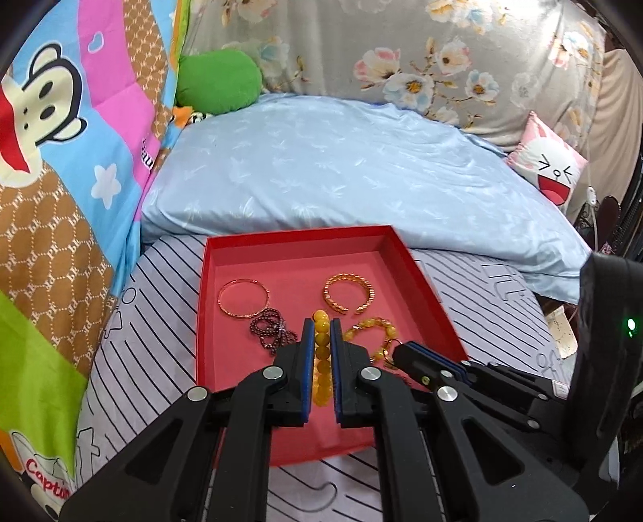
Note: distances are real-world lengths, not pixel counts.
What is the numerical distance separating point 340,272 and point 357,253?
4.6 cm

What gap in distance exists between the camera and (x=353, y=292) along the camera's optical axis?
0.297 metres

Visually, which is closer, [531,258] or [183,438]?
[183,438]

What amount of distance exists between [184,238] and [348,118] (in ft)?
2.188

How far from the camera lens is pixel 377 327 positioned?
0.873ft

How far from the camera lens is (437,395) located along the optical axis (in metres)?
0.062

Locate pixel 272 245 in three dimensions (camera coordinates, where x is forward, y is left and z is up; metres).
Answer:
(0.298, 0.060, 0.020)

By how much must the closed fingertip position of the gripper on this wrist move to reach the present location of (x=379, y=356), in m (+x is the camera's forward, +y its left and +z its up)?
(0.107, -0.060, -0.064)

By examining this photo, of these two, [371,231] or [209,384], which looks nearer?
[209,384]

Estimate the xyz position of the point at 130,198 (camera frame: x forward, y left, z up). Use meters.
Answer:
(0.284, 0.291, 0.095)

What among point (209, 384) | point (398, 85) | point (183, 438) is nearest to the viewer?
point (183, 438)

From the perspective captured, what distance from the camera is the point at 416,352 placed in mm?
148

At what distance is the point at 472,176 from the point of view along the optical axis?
574mm

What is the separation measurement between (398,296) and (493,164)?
83.8 centimetres

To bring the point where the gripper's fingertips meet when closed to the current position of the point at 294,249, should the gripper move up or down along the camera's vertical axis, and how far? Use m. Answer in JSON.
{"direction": "up", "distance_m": 0.049}

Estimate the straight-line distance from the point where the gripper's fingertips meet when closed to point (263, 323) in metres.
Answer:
0.138

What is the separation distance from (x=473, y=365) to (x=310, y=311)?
18.0 cm

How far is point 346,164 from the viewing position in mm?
464

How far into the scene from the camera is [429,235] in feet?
1.165

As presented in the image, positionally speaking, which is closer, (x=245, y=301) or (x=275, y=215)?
(x=245, y=301)

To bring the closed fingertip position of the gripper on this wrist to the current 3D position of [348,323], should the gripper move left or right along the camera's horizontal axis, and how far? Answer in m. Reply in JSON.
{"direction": "right", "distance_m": 0.030}

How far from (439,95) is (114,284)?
4.012ft

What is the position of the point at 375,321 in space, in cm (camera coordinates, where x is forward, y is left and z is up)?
(26.6, -6.0, -6.7)

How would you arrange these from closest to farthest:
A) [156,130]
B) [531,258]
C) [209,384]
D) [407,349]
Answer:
[407,349] → [209,384] → [156,130] → [531,258]

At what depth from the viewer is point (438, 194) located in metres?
0.442

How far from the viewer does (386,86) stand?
0.810 meters

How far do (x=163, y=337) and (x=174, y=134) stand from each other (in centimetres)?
51.5
